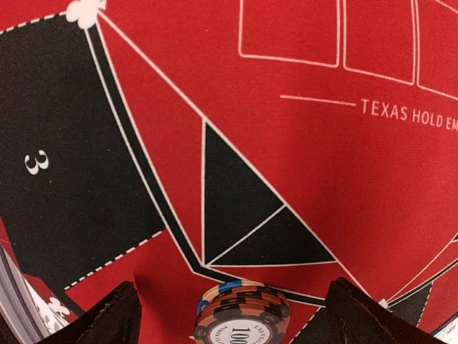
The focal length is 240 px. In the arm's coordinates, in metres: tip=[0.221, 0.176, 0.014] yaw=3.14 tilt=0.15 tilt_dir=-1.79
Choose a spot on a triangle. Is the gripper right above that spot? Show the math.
Triangle: at (283, 241)
Spot straight below the gripper: (233, 295)
Error right in the picture ≈ 0.021 m
Error up in the picture ≈ 0.022 m
Picture right, in the arm's axes = (cos(yaw), sin(yaw)) = (cos(3.14), sin(3.14)) = (-1.000, 0.002)
Picture up, in the arm's axes = (-sin(yaw), cos(yaw)) = (-0.002, -1.000)
Move = error right × picture right + error up × picture up = 0.021 × (-1.000, 0.002) + 0.022 × (-0.002, -1.000) = (-0.021, -0.022) m
Goal = tip + move = (0.221, 0.176) + (-0.021, -0.022) = (0.200, 0.154) m
Length of the move = √((-0.021)² + (-0.022)²) = 0.030 m
Lined up (within 0.02 m)? 0.030 ≥ 0.02, so no
